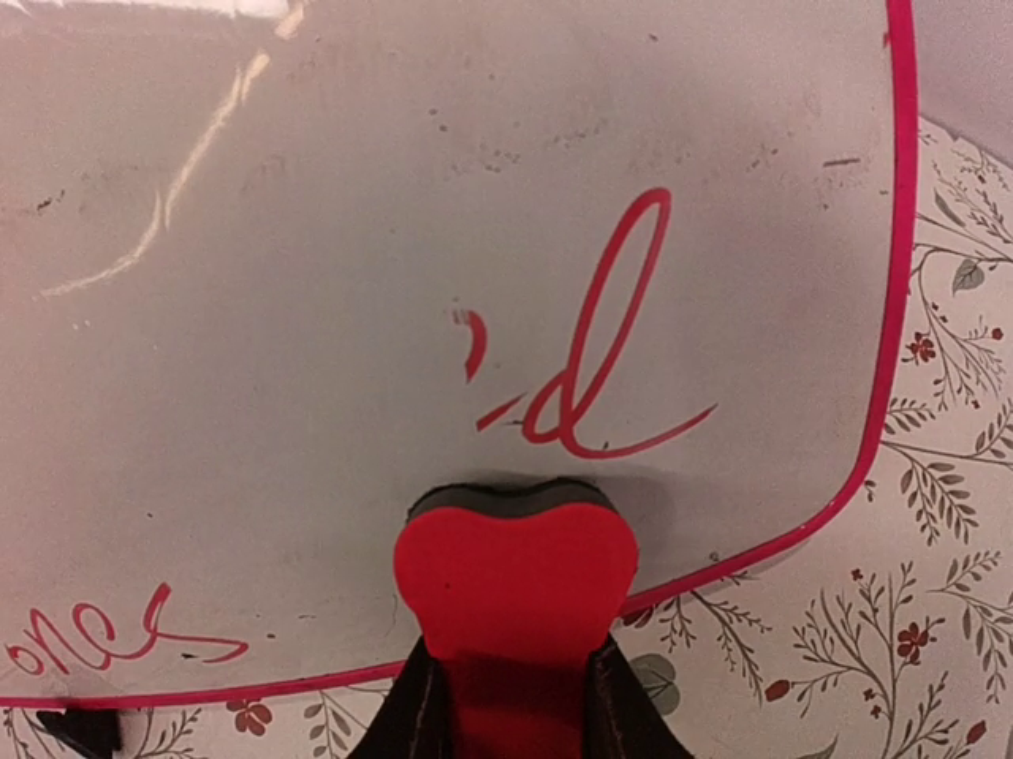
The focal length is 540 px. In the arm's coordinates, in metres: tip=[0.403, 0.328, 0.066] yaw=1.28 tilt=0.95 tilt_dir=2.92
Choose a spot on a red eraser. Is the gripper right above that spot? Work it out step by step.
Red eraser: at (515, 585)
Going straight down, the gripper lands at: (516, 653)
Gap right in the picture ≈ 0.002 m
Gap up in the picture ≈ 0.011 m
Picture right, in the arm's axes = (cos(yaw), sin(yaw)) = (cos(1.28), sin(1.28)) = (0.287, 0.958)
Picture up, in the arm's axes = (-sin(yaw), cos(yaw)) = (-0.958, 0.287)
Move = gap right × picture right + gap up × picture up = 0.002 × (0.287, 0.958) + 0.011 × (-0.958, 0.287) = (-0.010, 0.005) m
New position = tip + move = (0.403, 0.328) + (-0.010, 0.005) = (0.393, 0.333) m
Distance to move = √((-0.010)² + 0.005²) = 0.011 m
Lined up (within 0.02 m)? 0.011 < 0.02, so yes
